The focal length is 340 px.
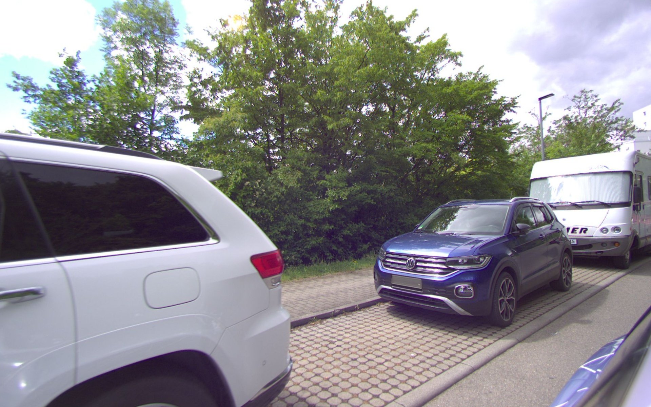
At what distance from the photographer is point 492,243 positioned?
4.04 m

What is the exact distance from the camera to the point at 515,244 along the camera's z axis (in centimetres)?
435

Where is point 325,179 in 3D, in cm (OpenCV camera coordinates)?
(13, -52, 926)

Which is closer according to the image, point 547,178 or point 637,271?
point 637,271

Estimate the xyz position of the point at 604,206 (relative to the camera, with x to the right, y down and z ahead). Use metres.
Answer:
(6.37, 0.15, 7.57)

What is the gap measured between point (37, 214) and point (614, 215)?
383 inches

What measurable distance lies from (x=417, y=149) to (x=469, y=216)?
4485 millimetres

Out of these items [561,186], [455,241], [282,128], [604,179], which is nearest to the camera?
[455,241]

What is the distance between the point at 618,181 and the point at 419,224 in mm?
5705

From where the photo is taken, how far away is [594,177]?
803cm

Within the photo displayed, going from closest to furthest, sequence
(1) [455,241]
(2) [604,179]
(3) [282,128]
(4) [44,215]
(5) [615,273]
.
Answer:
(4) [44,215] < (1) [455,241] < (5) [615,273] < (2) [604,179] < (3) [282,128]

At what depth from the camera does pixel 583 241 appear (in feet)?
25.1

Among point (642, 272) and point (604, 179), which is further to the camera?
point (604, 179)

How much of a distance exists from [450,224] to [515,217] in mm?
1171

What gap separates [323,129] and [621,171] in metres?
7.68

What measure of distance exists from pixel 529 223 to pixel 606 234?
4.52m

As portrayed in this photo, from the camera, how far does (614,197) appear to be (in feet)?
25.0

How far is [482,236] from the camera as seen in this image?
14.1ft

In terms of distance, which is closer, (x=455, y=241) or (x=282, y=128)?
(x=455, y=241)

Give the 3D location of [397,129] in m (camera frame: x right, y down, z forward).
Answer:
(3.11, -2.78, 13.74)

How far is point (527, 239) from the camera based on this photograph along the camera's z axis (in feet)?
14.9

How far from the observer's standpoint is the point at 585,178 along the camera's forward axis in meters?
8.17

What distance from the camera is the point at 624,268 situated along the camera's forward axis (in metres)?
7.50
